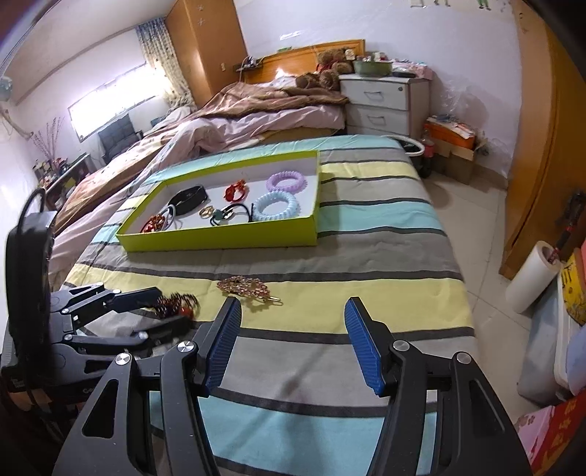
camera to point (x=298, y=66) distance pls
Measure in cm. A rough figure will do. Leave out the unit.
146

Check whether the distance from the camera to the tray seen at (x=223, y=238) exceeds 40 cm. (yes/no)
no

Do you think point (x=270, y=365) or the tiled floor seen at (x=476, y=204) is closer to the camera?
point (x=270, y=365)

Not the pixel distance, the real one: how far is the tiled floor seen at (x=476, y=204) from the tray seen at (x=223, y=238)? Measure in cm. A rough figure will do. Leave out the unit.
127

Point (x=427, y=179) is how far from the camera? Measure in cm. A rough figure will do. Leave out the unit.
109

